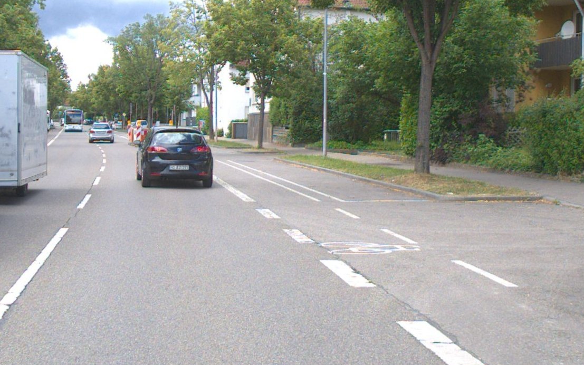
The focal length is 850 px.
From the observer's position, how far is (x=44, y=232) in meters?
12.2

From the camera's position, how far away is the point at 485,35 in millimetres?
29065

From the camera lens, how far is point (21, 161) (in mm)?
15977

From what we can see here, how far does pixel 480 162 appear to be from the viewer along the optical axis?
26.7m

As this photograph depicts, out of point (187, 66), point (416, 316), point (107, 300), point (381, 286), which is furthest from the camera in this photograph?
point (187, 66)

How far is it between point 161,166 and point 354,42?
13.2 meters

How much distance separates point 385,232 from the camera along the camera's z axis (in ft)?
41.6

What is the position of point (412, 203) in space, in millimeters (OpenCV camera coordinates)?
(2399, 393, 17195)

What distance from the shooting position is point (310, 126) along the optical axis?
5238 centimetres

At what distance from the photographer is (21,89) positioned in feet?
52.2

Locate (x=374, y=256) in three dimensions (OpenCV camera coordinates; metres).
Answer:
(0.97, 0.83, 10.26)

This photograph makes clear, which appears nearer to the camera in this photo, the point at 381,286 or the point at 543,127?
the point at 381,286

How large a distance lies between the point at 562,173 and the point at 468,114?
22.5 feet

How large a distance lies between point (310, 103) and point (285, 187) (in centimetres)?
3135

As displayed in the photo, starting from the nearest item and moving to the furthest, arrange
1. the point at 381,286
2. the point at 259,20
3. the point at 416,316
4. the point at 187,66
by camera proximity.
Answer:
1. the point at 416,316
2. the point at 381,286
3. the point at 259,20
4. the point at 187,66

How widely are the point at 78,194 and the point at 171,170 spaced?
2.13 m

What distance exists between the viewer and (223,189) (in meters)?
20.5

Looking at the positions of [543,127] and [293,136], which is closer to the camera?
[543,127]

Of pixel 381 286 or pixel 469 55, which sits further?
pixel 469 55

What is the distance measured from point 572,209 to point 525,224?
2760mm

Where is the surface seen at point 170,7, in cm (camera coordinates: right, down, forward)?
(-898, -1237, 6218)

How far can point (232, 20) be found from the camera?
43391 millimetres

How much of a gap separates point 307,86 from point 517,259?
36301 mm
